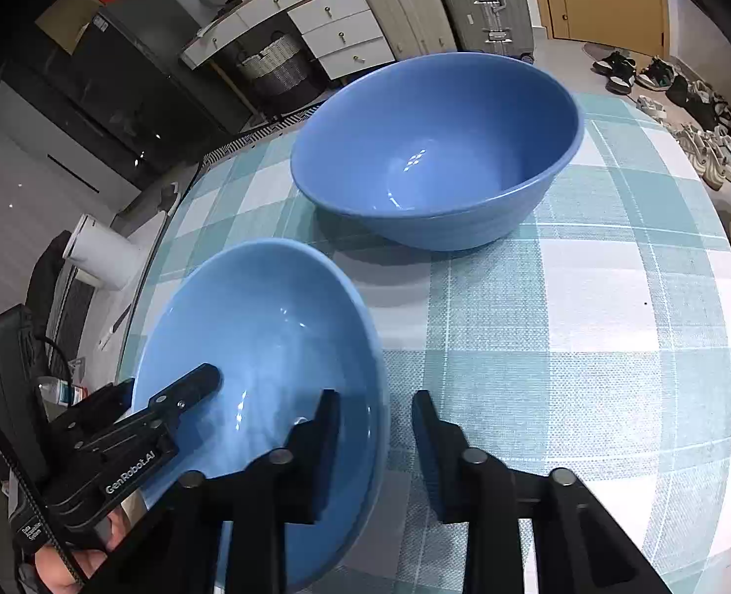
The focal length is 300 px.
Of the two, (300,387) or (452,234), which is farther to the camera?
(300,387)

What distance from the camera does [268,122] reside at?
1.481m

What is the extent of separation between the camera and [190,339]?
6.47 inches

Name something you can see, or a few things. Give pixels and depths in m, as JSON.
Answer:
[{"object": "darker blue ceramic bowl", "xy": [438, 147], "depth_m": 0.211}]

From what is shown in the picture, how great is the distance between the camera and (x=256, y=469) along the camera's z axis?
0.068 metres

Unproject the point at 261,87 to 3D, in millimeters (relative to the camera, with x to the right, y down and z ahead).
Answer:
(-559, -1144, 1279)

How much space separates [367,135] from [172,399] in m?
0.213

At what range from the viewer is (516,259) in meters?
0.173

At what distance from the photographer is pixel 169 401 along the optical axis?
0.137 metres

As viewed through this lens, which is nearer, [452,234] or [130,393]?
[452,234]

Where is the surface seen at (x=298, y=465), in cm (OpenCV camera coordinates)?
(-1.9, 4.5, 7.2)

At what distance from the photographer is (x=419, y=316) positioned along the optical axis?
184 millimetres

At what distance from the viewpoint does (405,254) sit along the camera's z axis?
0.679 feet

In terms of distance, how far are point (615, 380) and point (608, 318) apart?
0.037 meters

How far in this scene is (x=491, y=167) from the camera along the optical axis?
7.72 inches

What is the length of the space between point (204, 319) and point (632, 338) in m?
0.255

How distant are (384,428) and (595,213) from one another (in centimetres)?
19.8
